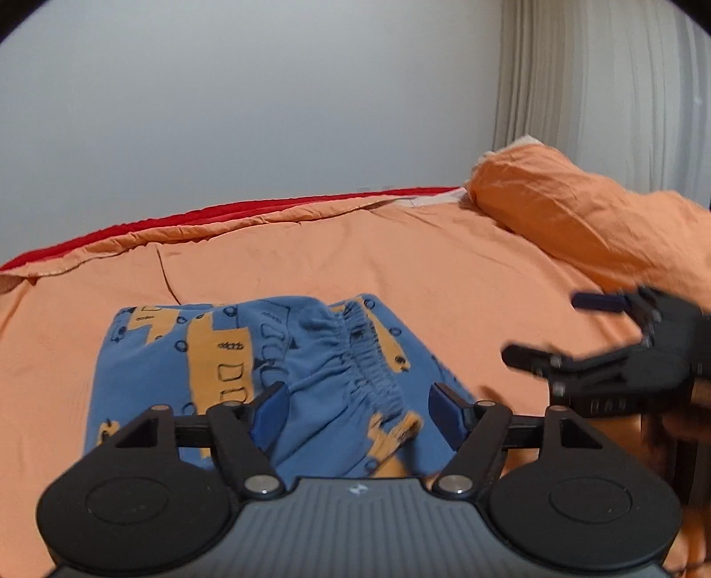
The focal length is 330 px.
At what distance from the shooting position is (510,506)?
0.05 meters

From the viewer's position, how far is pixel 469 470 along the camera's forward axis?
0.204ft

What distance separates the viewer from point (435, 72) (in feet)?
4.99

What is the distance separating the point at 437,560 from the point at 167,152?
1.44 metres

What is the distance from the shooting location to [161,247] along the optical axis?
384mm

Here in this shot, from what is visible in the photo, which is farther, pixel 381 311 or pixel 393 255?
pixel 393 255

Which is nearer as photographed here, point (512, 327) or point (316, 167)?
point (512, 327)

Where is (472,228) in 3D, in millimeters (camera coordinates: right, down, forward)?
(193, -135, 543)

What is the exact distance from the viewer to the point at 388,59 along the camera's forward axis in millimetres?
1347

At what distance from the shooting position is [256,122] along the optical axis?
3.954ft

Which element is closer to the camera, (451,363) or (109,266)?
(451,363)

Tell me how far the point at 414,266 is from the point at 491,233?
0.722 feet

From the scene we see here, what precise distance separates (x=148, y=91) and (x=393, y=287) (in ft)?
4.28

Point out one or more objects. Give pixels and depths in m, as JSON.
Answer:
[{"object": "orange bed sheet", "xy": [400, 267], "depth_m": 0.377}, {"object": "curtain", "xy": [600, 89], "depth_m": 1.278}, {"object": "orange pillow", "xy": [578, 214], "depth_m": 0.391}]

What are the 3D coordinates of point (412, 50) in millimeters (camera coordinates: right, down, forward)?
(278, -1383, 1380)

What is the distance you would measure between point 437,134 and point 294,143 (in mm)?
921

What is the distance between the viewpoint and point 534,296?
0.35 m

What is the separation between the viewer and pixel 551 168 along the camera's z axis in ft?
1.44
